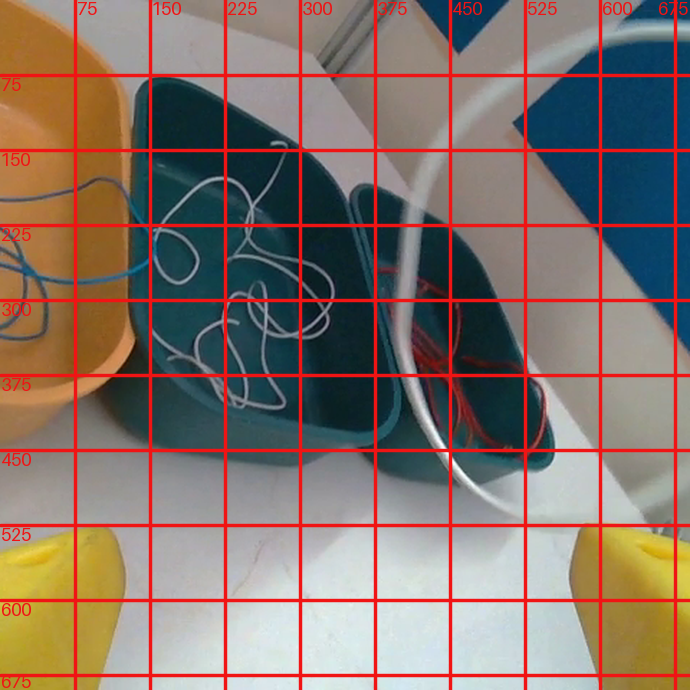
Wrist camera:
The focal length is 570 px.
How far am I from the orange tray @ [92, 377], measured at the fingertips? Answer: Approximately 15.0 centimeters
